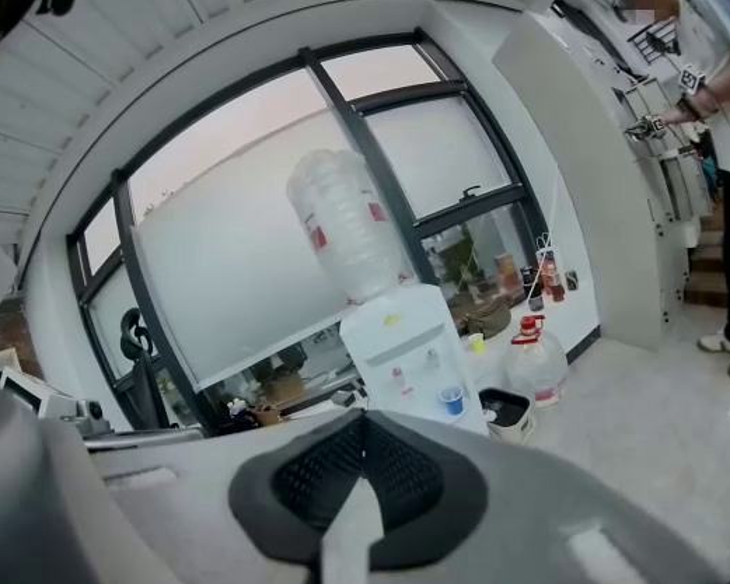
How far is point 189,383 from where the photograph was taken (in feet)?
3.614

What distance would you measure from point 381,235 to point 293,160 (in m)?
0.958

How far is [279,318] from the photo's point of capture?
117.9 centimetres

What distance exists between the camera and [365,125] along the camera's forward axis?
1.092 meters

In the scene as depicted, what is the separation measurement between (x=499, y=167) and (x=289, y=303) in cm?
164.1

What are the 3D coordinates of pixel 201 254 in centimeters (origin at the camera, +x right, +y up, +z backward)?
(-101.2, 24.9, -111.2)

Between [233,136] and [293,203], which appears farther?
[233,136]

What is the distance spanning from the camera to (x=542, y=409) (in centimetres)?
70.7

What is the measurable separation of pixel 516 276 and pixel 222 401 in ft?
7.638

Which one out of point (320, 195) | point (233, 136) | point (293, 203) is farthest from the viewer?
point (233, 136)

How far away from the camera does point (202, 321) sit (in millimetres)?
1134

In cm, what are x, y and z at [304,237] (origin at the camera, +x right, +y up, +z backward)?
(-34.1, 31.4, -116.7)

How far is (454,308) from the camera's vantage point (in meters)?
1.378

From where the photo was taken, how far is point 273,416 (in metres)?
0.977

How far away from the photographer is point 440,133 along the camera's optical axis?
1180 millimetres

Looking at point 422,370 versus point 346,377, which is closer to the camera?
point 422,370

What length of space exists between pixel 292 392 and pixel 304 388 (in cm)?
10.0

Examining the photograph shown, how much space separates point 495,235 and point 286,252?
139.0 centimetres

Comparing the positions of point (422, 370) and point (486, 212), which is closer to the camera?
point (422, 370)

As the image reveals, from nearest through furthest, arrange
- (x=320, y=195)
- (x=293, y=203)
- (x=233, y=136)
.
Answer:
(x=320, y=195) < (x=293, y=203) < (x=233, y=136)

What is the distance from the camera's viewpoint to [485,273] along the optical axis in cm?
139.2

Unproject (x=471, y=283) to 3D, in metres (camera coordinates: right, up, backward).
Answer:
(0.735, 0.064, -1.384)

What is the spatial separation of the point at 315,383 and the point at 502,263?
157.4cm
